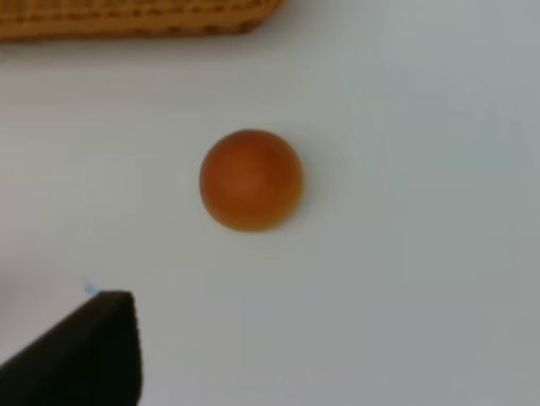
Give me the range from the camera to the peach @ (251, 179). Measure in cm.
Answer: 38.0 centimeters
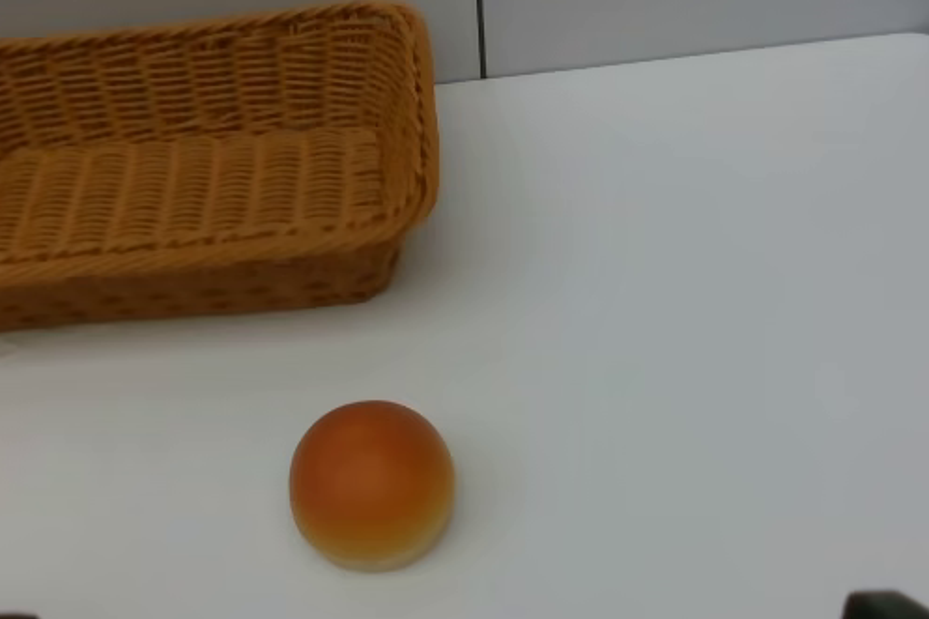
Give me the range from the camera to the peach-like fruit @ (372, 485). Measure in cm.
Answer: 41.6 centimeters
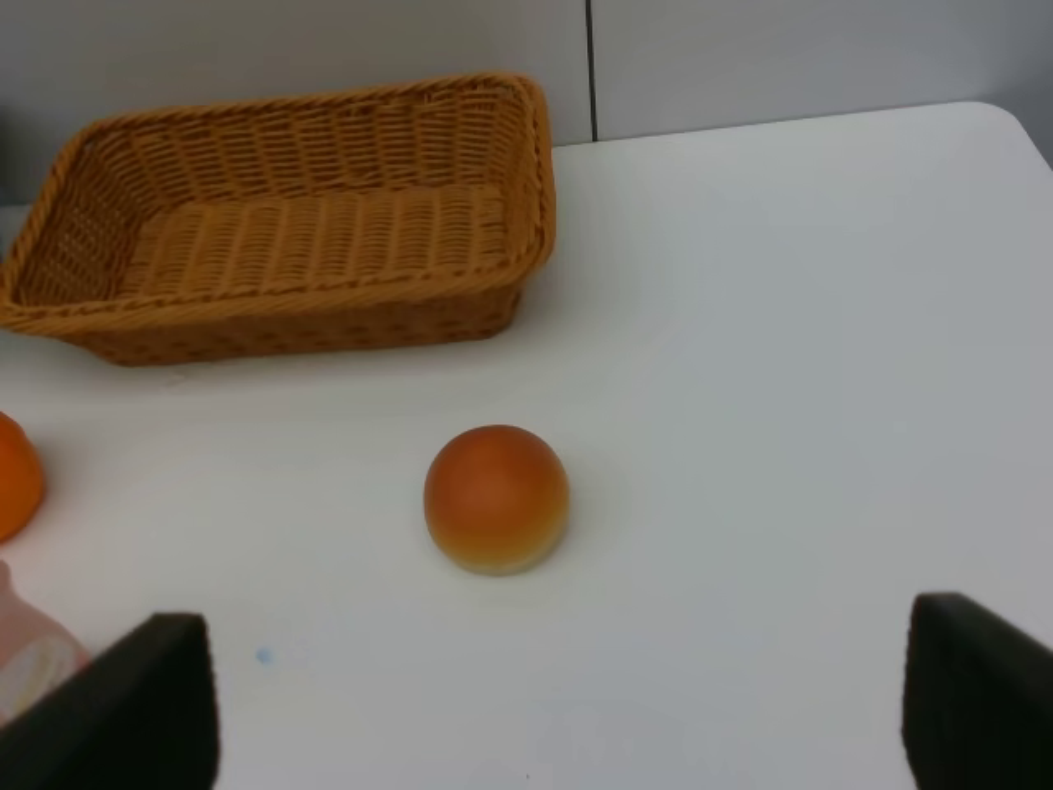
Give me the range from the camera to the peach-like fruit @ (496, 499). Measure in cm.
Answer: 41.6 centimeters
